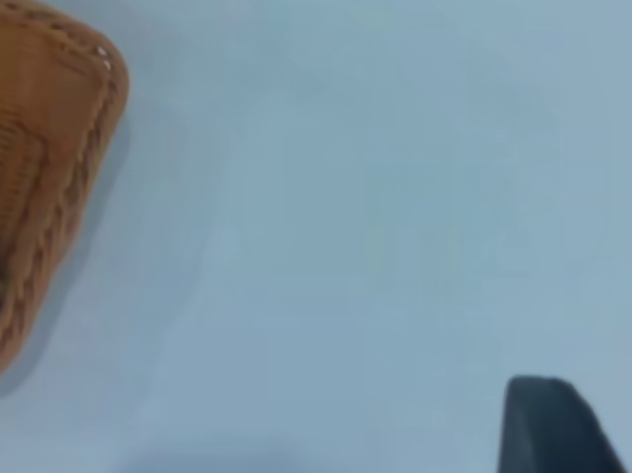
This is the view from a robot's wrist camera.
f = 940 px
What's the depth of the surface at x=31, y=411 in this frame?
~525 mm
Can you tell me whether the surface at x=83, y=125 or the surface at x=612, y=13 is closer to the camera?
the surface at x=83, y=125
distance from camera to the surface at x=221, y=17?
~601 mm
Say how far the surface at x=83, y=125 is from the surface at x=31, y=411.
~163 mm
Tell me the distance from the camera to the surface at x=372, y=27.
~625 mm
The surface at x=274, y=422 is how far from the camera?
~557 mm
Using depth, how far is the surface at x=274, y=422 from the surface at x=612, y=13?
~367 mm
